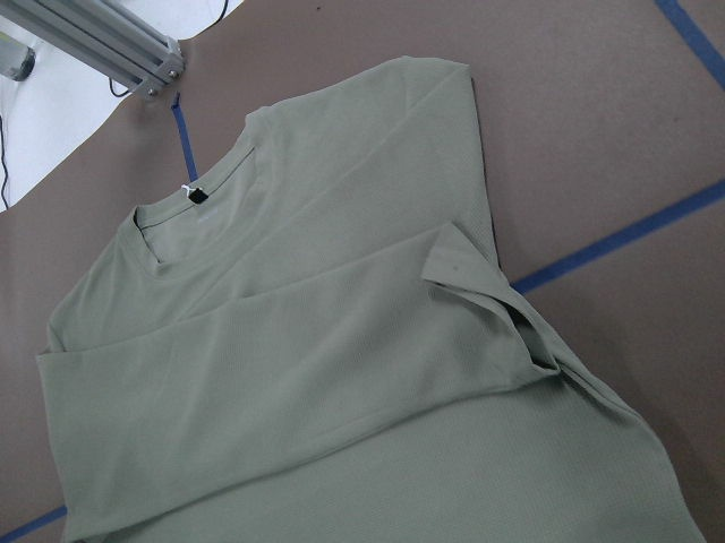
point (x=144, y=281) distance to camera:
526 mm
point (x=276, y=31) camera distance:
507 mm
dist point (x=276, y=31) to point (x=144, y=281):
279 mm
